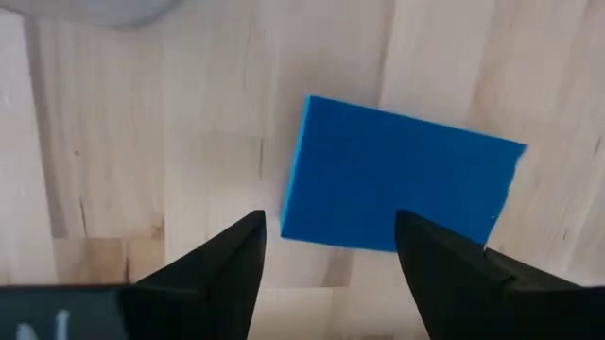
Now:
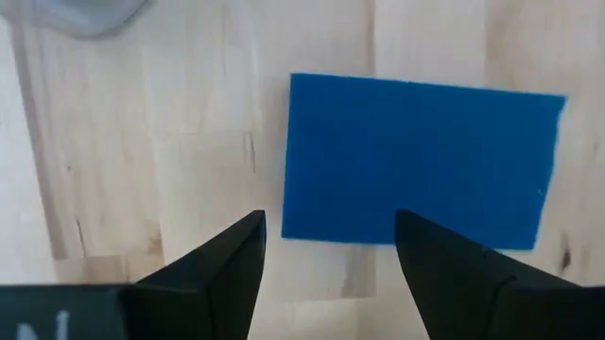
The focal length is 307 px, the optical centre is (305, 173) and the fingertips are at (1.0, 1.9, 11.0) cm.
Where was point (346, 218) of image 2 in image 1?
[338, 225]
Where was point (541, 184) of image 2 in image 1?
[494, 210]
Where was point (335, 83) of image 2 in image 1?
[346, 109]
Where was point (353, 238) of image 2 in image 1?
[345, 241]
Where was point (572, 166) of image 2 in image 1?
[517, 199]
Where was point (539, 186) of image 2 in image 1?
[493, 211]
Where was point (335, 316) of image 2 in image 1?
[313, 301]
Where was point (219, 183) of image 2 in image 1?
[227, 181]
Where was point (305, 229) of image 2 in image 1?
[304, 231]
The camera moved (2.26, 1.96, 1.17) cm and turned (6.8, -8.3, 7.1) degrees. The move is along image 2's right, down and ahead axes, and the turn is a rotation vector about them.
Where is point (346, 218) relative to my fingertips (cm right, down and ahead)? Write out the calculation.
Match in image 1: (338, 225)
Lens distortion: small
Corrected for the turn = (338, 225) rotated by (-6.8, 8.3, -7.1) degrees = (394, 258)
Shift in x = 394 − 346 = 48 px
Pixels from centre = 394 − 305 = 89 px
Depth = (focal length × move right − pixels from centre × move ahead) ÷ shift = (307 × 2.26 − 89 × 1.17) ÷ 48 = (693.82 − 104.13) ÷ 48 = 589.69 ÷ 48 = 12.3 cm
Right of the camera = (x − centre x) × depth ÷ focal length = (346 − 305) × 12.3 ÷ 307 = 1.6 cm
Down from the camera = (y − centre y) × depth ÷ focal length = (218 − 173) × 12.3 ÷ 307 = 1.8 cm
Offset = (right, down, depth) − fingertips = (1.6, 1.8, 12.3) − (1.0, 1.9, 11.0) = (0.6, -0.1, 1.3) cm
Would the fingertips close on that exact spot? maybe
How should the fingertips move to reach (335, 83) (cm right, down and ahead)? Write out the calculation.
Match in image 1: (346, 109)
Lens distortion: small
Corrected for the turn = (346, 109) rotated by (-6.8, 8.3, -7.1) degrees = (385, 138)
Shift in y = 138 − 83 = 55 px
Pixels from centre = 138 − 173 = -35 px
Depth = (focal length × move down − pixels from centre × move ahead) ÷ shift = (307 × 1.96 − (-35) × 1.17) ÷ 55 = (601.72 − (-40.95)) ÷ 55 = 642.67 ÷ 55 = 11.7 cm
Right of the camera = (x − centre x) × depth ÷ focal length = (335 − 305) × 11.7 ÷ 307 = 1.1 cm
Down from the camera = (y − centre y) × depth ÷ focal length = (83 − 173) × 11.7 ÷ 307 = -3.4 cm
Offset = (right, down, depth) − fingertips = (1.1, -3.4, 11.7) − (1.0, 1.9, 11.0) = (0.1, -5.3, 0.7) cm
Would the fingertips close on that exact spot? no
